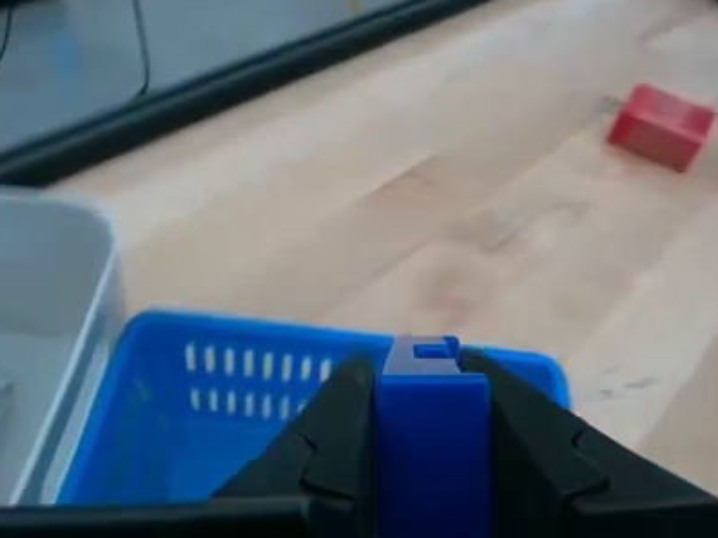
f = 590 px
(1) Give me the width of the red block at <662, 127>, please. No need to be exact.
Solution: ~5 centimeters
